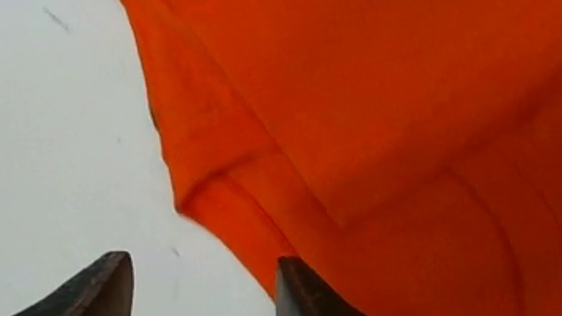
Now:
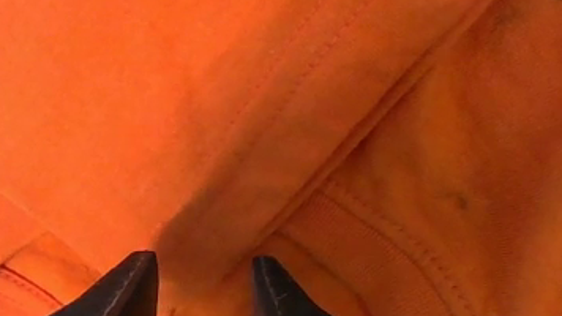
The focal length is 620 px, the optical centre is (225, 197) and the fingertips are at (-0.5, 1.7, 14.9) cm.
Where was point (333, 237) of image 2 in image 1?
[490, 178]
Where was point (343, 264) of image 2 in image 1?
[494, 199]
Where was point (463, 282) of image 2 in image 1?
out of view
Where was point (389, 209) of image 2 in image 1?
[537, 162]
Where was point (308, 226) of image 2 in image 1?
[473, 167]
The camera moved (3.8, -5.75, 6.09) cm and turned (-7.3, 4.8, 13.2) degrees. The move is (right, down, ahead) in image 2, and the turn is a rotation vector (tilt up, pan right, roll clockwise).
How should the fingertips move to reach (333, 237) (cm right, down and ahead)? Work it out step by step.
In image 1: (490, 178)
Lens distortion: small
With the camera's turn undone = (490, 178) rotated by (7.3, -4.8, -13.2) degrees = (415, 47)
Shift in y = 47 - 237 = -190 px
Pixels from centre = 47 - 197 = -150 px
Depth = (focal length × move down - pixels from centre × move ahead) / shift = (620 × (-5.75) - (-150) × 6.09) / (-190) = (-3565 - (-913.5)) / (-190) = -2651.5 / (-190) = 14.0 cm
Right of the camera = (x - centre x) × depth / focal length = (333 - 225) × 14.0 / 620 = 2.4 cm
Down from the camera = (y - centre y) × depth / focal length = (237 - 197) × 14.0 / 620 = 0.9 cm
Offset = (right, down, depth) - fingertips = (2.4, 0.9, 14.0) - (-0.5, 1.7, 14.9) = (2.9, -0.8, -0.9) cm
Between the fingers? maybe
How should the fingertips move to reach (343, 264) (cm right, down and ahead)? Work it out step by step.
In image 1: (494, 199)
Lens distortion: small
With the camera's turn undone = (494, 199) rotated by (7.3, -4.8, -13.2) degrees = (422, 67)
Shift in y = 67 - 264 = -197 px
Pixels from centre = 67 - 197 = -130 px
Depth = (focal length × move down - pixels from centre × move ahead) / shift = (620 × (-5.75) - (-130) × 6.09) / (-197) = (-3565 - (-791.7)) / (-197) = -2773.3 / (-197) = 14.1 cm
Right of the camera = (x - centre x) × depth / focal length = (343 - 225) × 14.1 / 620 = 2.7 cm
Down from the camera = (y - centre y) × depth / focal length = (264 - 197) × 14.1 / 620 = 1.5 cm
Offset = (right, down, depth) - fingertips = (2.7, 1.5, 14.1) - (-0.5, 1.7, 14.9) = (3.2, -0.2, -0.8) cm
Between the fingers? maybe
